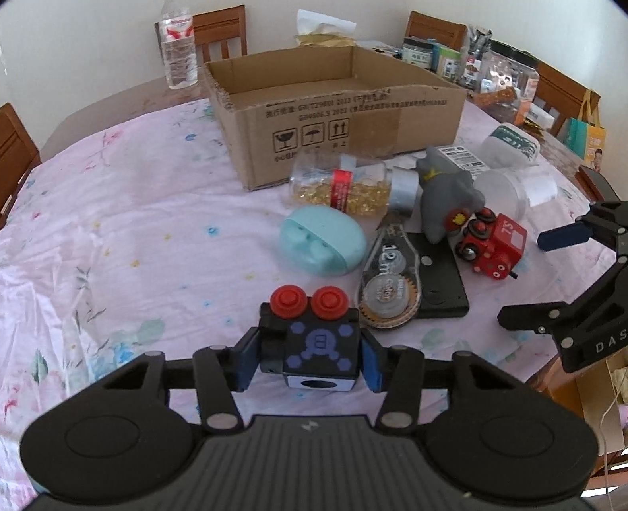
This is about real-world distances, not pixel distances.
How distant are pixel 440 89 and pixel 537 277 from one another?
0.196 meters

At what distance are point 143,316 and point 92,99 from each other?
4.380 ft

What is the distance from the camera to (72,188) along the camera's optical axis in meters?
0.257

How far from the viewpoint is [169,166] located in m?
0.271

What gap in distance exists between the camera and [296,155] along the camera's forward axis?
9.24 inches

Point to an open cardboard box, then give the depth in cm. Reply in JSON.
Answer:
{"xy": [341, 112], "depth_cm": 22.0}

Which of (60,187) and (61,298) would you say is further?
(60,187)

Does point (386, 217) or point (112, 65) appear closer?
point (386, 217)

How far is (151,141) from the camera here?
313 millimetres

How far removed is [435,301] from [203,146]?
28.0cm

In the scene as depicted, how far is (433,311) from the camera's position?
0.550 ft

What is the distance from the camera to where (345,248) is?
0.596 feet

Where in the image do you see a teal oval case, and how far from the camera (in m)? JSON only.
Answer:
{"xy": [322, 240], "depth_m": 0.183}

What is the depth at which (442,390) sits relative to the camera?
5.52 inches

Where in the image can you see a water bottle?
(178, 43)

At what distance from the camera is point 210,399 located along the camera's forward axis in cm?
6.8

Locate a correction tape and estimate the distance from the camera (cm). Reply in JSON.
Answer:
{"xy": [385, 281], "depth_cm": 16.9}

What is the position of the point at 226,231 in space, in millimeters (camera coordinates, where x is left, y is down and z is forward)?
(65, -18, 215)

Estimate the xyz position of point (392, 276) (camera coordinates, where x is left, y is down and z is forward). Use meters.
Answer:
(-0.046, 0.012, 0.170)

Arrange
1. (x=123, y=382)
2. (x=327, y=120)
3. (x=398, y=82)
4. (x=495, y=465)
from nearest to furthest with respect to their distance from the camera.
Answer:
(x=495, y=465) < (x=123, y=382) < (x=327, y=120) < (x=398, y=82)

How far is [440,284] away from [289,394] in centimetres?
11.4

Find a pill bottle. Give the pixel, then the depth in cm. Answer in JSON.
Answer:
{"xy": [344, 190], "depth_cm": 19.9}
